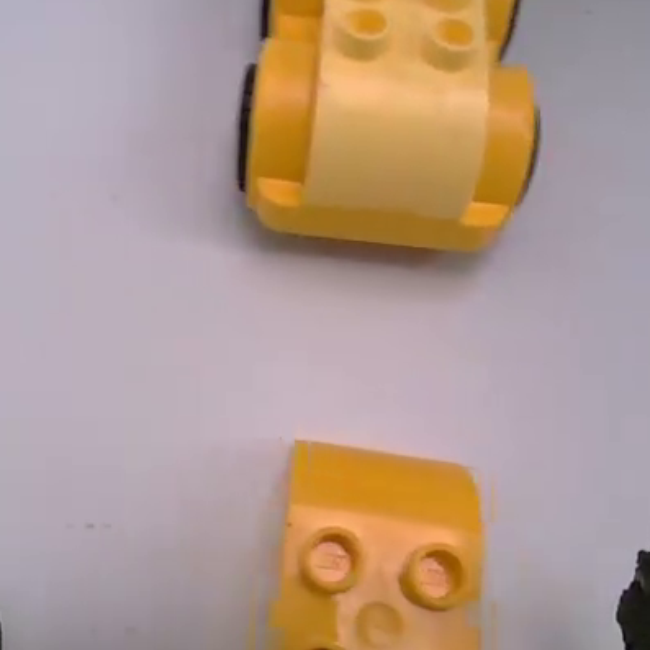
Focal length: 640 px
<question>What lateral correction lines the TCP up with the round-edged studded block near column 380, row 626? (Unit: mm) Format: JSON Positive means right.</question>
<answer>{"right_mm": 12}</answer>
